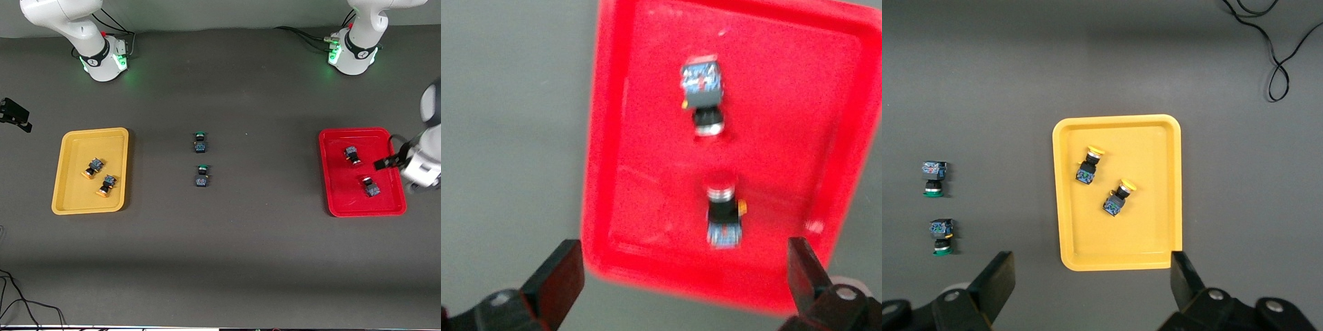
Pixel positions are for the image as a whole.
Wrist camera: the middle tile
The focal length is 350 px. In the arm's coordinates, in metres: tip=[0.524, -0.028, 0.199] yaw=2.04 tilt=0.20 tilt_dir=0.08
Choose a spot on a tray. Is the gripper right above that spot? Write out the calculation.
Tray: pixel (806, 89)
Where the gripper would land: (713, 134)
Offset right in the image: about 0.093 m
Offset up in the image: about 0.046 m
Image right, in the arm's axes = (cos(yaw), sin(yaw)) = (cos(2.04), sin(2.04)) = (-0.452, 0.892)
Image up, in the arm's axes = (-sin(yaw), cos(yaw)) = (-0.892, -0.452)
Move = offset right * image right + offset up * image up = 0.093 * (-0.452, 0.892) + 0.046 * (-0.892, -0.452) = (-0.083, 0.062) m
Goal = tip + move = (0.524, -0.028) + (-0.083, 0.062) = (0.441, 0.034) m
Length of the move = sqrt((-0.083)^2 + 0.062^2) = 0.104 m
Lined up (within 0.02 m)? 0.104 >= 0.02, so no
